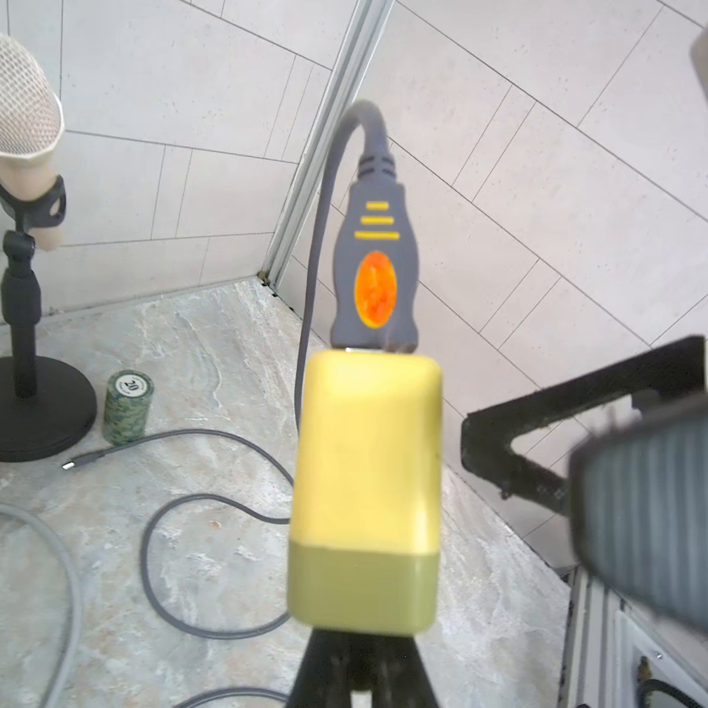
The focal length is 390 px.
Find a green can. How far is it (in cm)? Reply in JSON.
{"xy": [128, 384], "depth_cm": 37.4}
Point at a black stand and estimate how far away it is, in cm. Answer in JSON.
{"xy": [19, 406], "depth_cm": 36.3}
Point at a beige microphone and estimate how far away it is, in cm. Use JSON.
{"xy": [3, 109], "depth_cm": 18.7}
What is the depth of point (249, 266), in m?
0.713
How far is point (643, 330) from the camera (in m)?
0.505
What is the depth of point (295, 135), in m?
0.593
